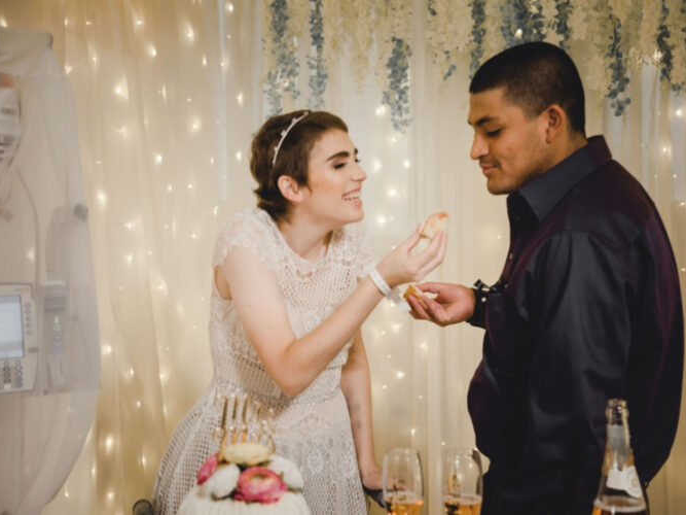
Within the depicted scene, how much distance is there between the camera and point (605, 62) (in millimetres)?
2989

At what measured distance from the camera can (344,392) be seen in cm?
223

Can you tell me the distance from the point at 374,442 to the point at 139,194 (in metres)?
1.53

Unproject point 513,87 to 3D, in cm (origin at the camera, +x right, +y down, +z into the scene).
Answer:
(41, -41, 167)

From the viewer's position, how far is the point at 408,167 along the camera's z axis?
3.18 m

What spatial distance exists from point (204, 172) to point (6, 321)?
50.5 inches

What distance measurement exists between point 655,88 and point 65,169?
8.16 ft

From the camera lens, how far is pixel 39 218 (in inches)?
82.2

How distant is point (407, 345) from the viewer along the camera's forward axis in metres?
3.18

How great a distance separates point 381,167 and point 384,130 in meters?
0.17

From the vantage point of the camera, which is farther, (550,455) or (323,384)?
(323,384)

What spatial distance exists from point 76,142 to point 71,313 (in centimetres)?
53

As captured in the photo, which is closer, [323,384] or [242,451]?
[242,451]

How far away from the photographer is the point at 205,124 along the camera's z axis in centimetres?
309

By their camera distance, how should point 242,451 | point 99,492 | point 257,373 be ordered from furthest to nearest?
point 99,492
point 257,373
point 242,451

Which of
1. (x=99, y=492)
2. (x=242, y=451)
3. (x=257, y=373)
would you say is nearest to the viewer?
(x=242, y=451)

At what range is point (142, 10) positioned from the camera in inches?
116

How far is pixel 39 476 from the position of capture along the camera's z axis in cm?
210

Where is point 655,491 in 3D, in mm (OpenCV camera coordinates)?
(1394, 1043, 3066)

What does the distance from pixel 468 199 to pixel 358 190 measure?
1219mm

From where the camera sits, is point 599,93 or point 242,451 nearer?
point 242,451

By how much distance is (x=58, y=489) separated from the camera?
214cm

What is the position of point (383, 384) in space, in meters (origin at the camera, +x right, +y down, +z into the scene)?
(0.19, 0.59, 3.21)
